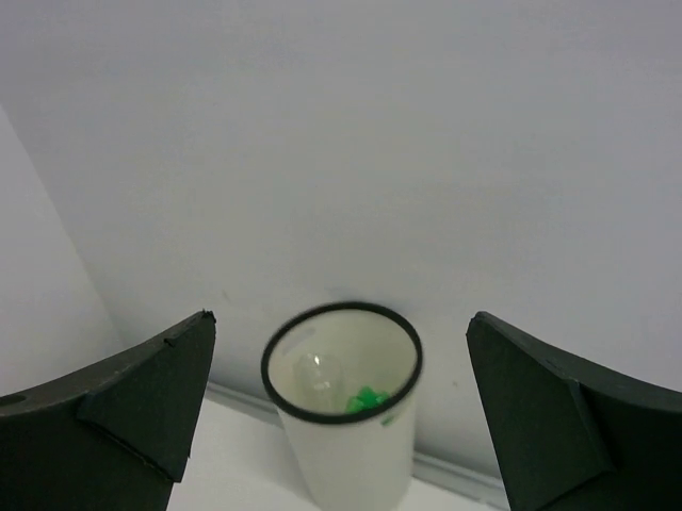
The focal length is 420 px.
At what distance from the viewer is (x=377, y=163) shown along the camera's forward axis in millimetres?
465

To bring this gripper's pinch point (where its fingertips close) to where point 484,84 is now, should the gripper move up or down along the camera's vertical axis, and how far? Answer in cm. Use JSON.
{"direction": "up", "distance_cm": 18.3}

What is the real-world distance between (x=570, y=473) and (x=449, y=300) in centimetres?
44.1

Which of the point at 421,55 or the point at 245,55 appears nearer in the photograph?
the point at 421,55

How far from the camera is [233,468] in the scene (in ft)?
2.13

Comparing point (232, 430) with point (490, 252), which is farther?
point (232, 430)

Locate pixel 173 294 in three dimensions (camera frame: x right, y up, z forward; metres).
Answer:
(-0.327, -0.063, 0.778)

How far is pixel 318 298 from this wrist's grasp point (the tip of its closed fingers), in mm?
469

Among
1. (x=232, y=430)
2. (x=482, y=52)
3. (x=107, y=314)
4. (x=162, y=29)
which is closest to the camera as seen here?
(x=482, y=52)

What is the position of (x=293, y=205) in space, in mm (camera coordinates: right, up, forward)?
(-72, 71, 547)

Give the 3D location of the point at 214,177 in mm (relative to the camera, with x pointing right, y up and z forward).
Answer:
(-187, 116, 583)

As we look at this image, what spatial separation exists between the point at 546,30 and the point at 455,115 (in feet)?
0.33

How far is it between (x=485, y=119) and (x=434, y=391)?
38.4cm

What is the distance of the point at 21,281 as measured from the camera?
0.77 m

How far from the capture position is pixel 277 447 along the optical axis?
26.52 inches

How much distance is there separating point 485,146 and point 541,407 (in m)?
0.36

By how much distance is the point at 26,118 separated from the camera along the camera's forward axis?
0.71m

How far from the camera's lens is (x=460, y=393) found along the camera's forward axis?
22.97 inches

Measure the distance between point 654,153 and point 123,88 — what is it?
63.3 cm

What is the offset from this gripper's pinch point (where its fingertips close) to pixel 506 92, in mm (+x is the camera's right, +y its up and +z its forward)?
(145, 174, 227)

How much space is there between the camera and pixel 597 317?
1.457ft

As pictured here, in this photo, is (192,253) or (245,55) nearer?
(245,55)

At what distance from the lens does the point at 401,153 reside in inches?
17.64

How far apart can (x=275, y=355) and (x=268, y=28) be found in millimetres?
375

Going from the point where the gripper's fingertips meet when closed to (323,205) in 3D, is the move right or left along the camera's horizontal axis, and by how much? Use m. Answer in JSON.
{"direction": "left", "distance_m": 0.029}

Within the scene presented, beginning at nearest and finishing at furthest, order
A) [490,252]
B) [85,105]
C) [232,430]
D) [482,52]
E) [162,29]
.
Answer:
1. [482,52]
2. [490,252]
3. [162,29]
4. [85,105]
5. [232,430]

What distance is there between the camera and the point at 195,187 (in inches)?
24.03
